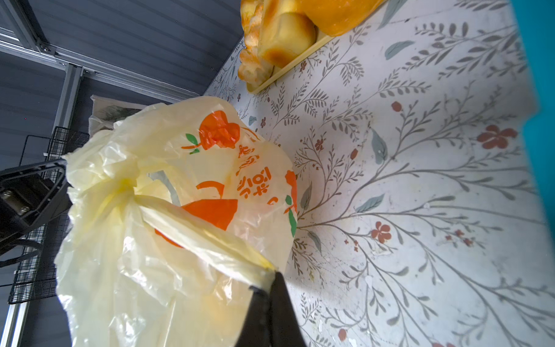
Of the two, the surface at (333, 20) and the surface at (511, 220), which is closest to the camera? the surface at (511, 220)
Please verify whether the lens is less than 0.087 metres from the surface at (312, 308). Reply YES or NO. NO
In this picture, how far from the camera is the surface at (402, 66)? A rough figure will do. roughly 0.17 metres
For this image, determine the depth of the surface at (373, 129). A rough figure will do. roughly 0.18 metres
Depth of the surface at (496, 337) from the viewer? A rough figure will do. roughly 0.11 metres
